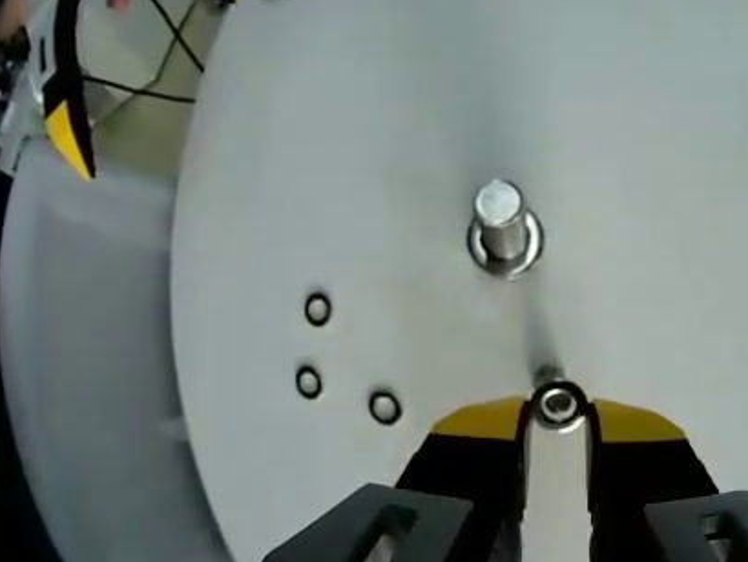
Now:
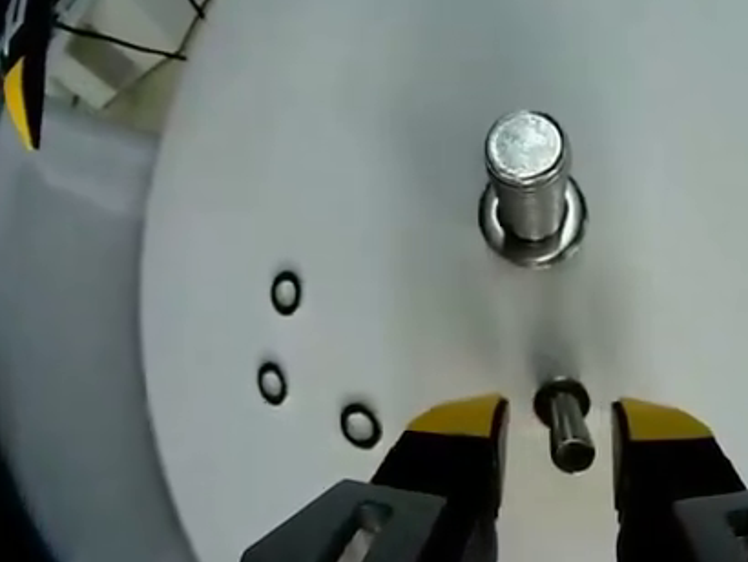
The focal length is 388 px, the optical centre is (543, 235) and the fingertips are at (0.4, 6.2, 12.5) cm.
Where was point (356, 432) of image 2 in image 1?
[382, 413]
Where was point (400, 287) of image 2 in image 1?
[409, 298]
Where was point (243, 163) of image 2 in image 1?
[263, 203]
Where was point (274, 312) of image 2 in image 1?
[307, 325]
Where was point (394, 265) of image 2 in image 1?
[404, 282]
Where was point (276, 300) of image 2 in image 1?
[309, 315]
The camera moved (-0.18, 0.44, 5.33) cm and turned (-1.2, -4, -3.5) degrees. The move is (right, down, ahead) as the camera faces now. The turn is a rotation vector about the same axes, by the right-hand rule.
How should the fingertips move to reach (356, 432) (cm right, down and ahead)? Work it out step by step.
In image 1: (382, 413)
Lens distortion: too large to triangulate
Depth by eye ≈ 12.8 cm
Right of the camera ≈ -7.5 cm
Down from the camera ≈ 7.9 cm
From the fingertips = (right, down, depth) − fingertips = (-7.5, 7.9, 12.8) − (0.4, 6.2, 12.5) = (-7.9, 1.7, 0.3) cm
Is that point where the fingertips would close? no
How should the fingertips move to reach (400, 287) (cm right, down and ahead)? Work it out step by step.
In image 1: (409, 298)
Lens distortion: small
Corrected for the turn = (409, 298) rotated by (1.2, 4, 3.5) degrees = (436, 281)
Parallax in x = 436 − 400 = 36 px
Pixels from centre = 436 − 543 = -107 px
Depth = (focal length × move right − pixels from centre × move ahead) / parallax = (388 × (-0.18) − (-107) × 5.33) / 36 = (-69.84 − (-570.31)) / 36 = 500.47 / 36 = 13.9 cm
Right of the camera ≈ -5.4 cm
Down from the camera ≈ 2.0 cm
From the fingertips = (right, down, depth) − fingertips = (-5.4, 2.0, 13.9) − (0.4, 6.2, 12.5) = (-5.8, -4.2, 1.4) cm
Is that point where the fingertips would close? no
